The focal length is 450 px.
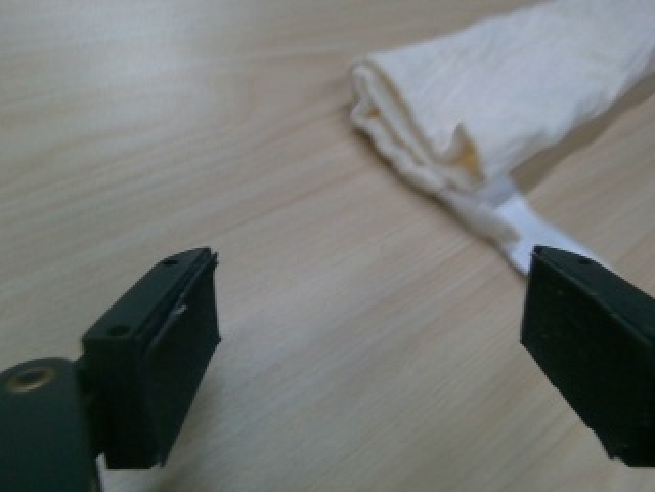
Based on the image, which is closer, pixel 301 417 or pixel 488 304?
pixel 301 417

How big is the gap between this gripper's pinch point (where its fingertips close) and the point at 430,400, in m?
0.046

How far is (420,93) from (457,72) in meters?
0.028

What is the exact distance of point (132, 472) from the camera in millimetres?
99

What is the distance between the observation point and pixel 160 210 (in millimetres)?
142

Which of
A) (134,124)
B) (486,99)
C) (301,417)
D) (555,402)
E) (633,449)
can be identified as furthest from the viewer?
(486,99)

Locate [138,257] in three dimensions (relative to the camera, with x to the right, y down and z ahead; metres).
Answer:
(-0.056, 0.003, 0.132)

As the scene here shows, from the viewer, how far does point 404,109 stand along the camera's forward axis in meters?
0.178

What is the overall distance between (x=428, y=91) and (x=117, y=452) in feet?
0.547

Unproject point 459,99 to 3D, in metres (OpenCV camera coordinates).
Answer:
(0.055, -0.061, 0.185)

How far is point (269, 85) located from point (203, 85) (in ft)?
0.089

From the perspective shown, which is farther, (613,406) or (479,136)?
(479,136)

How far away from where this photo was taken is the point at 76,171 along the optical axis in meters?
0.143

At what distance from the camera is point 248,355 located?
4.88 inches

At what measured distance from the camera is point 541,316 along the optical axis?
0.090 m

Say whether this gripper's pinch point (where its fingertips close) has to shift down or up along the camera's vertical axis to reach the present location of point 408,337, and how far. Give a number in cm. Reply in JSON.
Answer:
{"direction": "down", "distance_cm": 2.1}

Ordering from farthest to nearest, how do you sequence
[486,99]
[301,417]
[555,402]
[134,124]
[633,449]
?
[486,99] > [134,124] > [555,402] > [301,417] > [633,449]

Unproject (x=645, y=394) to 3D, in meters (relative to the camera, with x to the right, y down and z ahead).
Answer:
(0.046, 0.022, 0.064)

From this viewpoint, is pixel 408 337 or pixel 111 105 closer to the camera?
pixel 408 337

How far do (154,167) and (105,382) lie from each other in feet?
0.335

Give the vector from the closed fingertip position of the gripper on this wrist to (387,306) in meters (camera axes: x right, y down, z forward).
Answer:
(0.010, 0.012, 0.030)

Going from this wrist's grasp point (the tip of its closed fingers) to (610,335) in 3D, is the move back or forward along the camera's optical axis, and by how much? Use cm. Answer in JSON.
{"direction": "back", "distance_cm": 4.4}

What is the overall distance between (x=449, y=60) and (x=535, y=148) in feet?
0.179

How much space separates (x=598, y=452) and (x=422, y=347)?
61 mm

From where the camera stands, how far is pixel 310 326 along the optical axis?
0.436 ft

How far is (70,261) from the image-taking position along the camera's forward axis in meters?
0.126

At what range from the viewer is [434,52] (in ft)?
0.650
